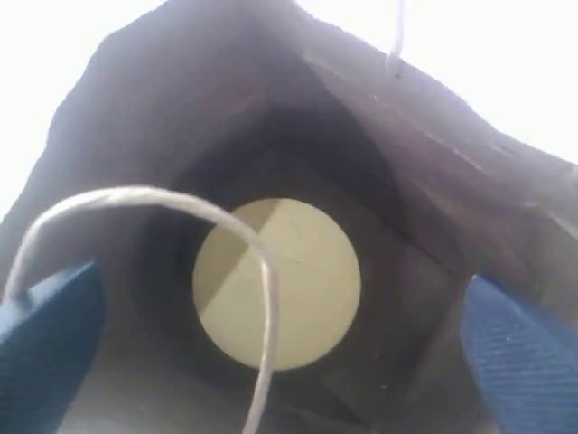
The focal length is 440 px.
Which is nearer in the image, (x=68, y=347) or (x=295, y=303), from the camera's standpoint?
(x=68, y=347)

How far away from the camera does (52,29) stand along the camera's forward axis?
44.5 cm

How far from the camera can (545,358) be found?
7.9 cm

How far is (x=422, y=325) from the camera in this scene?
14.30 inches

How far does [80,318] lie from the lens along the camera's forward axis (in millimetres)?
92

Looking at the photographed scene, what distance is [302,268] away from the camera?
0.244m

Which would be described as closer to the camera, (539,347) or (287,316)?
(539,347)

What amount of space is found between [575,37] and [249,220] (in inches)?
14.86

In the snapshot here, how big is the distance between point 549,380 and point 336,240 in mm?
171

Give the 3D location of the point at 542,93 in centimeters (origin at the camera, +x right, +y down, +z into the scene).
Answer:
(23.2, -9.4, 41.1)

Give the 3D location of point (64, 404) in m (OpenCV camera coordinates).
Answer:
(-0.039, 0.036, 0.078)

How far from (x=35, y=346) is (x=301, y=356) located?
173mm

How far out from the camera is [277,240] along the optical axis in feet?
0.815

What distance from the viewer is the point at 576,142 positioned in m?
0.391

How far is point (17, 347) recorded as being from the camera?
7.6 cm

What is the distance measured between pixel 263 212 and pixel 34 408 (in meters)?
0.187

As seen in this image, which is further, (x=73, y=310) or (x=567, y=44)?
(x=567, y=44)
